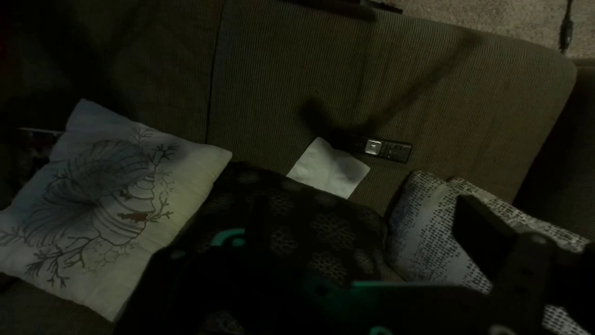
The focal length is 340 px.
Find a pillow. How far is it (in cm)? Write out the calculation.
Pixel: (104, 206)
Edge pixels: (44, 289), (156, 130)
Span in the image = sqrt((156 - 44)^2 + (289 - 130)^2) = 194 px
Actual span ≈ 40.0 cm
Distance from the camera = focal length * actual span / span in the image = 340 * 40.0 / 194 = 70.1 cm
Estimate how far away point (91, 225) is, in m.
0.673
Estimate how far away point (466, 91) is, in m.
0.789
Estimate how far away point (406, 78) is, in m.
0.788
